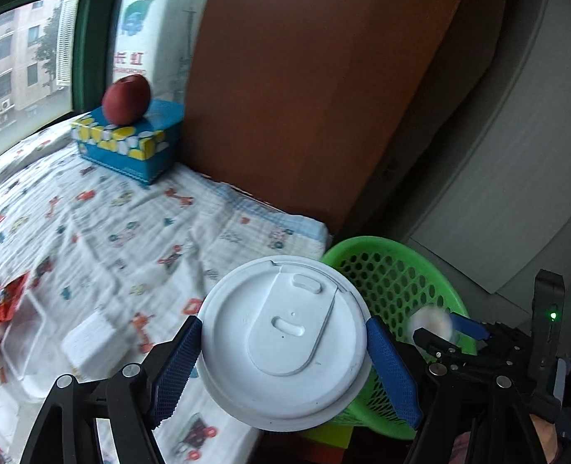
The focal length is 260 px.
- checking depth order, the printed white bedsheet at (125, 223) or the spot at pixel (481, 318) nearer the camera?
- The printed white bedsheet at (125, 223)
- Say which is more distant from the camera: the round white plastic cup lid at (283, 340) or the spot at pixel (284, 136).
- The spot at pixel (284, 136)
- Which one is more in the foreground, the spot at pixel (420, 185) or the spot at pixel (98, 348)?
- The spot at pixel (98, 348)
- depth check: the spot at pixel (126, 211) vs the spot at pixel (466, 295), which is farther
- The spot at pixel (466, 295)
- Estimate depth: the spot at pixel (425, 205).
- 56.8 cm
